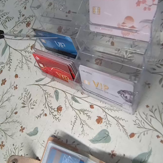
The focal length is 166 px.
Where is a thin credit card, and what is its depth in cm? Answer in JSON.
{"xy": [28, 36], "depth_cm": 41.0}
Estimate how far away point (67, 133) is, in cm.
28.1
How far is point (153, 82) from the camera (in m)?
0.246
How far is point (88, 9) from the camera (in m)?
0.241
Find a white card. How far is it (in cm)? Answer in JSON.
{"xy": [106, 86], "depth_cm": 24.2}
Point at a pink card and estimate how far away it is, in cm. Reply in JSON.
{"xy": [123, 4], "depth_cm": 19.7}
